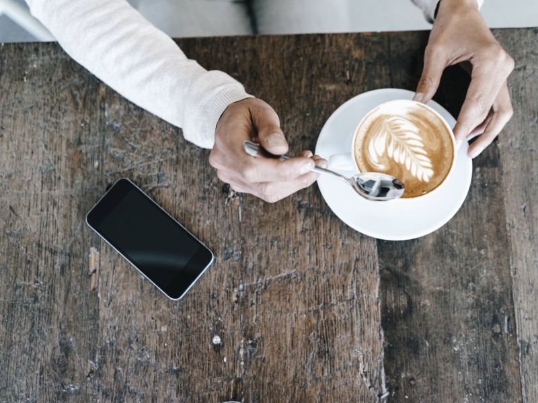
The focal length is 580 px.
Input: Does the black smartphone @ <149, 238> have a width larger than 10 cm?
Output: no
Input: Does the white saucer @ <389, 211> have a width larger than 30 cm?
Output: no
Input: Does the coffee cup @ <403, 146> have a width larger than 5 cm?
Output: yes
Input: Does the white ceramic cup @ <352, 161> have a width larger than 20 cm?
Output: no
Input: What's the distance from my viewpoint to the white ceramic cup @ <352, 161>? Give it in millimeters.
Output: 531 mm
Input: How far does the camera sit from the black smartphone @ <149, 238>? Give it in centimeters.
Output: 57.6 cm
